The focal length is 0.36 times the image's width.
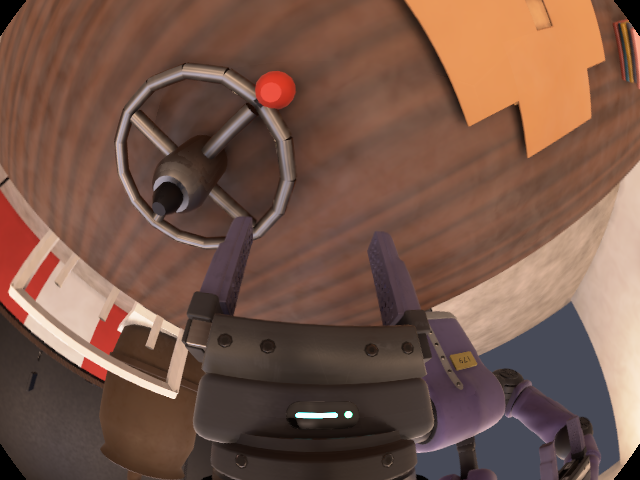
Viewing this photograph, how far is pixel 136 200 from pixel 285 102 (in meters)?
0.156

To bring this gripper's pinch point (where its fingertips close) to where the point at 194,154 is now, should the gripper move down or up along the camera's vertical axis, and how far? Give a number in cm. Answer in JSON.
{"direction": "up", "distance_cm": 5.3}

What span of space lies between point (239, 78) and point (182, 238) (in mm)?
148

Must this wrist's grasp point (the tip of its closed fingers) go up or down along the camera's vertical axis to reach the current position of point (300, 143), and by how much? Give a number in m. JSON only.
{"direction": "up", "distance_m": 0.072}

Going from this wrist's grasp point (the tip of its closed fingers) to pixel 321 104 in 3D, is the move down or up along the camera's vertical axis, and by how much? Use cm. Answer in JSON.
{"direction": "up", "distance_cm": 9.5}

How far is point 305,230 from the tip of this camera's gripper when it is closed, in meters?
0.096

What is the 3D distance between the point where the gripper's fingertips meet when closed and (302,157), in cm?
7.8

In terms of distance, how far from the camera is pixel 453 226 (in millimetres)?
225

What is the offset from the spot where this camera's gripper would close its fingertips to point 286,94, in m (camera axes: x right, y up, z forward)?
(-0.015, 0.080, -0.019)

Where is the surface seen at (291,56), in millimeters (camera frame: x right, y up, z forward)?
(-20, 126, 121)

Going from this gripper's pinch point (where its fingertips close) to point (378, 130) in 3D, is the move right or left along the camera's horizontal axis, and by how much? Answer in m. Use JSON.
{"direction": "right", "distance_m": 0.049}

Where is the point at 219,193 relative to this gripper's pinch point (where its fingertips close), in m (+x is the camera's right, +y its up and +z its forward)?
(-0.072, 0.032, 0.029)

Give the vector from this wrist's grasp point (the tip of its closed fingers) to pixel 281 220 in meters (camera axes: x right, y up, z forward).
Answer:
(-0.033, 0.016, 0.087)

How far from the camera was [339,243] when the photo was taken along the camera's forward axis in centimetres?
23.9

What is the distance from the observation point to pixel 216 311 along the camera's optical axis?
76mm

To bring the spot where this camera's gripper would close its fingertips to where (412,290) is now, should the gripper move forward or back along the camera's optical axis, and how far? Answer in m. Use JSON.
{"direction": "back", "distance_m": 0.033}

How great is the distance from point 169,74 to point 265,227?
13.7 cm

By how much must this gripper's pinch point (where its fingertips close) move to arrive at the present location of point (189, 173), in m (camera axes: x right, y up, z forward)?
(-0.076, 0.038, -0.010)

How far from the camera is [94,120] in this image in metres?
0.123

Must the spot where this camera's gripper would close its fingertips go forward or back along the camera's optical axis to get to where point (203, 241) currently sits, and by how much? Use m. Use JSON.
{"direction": "forward", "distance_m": 0.062}
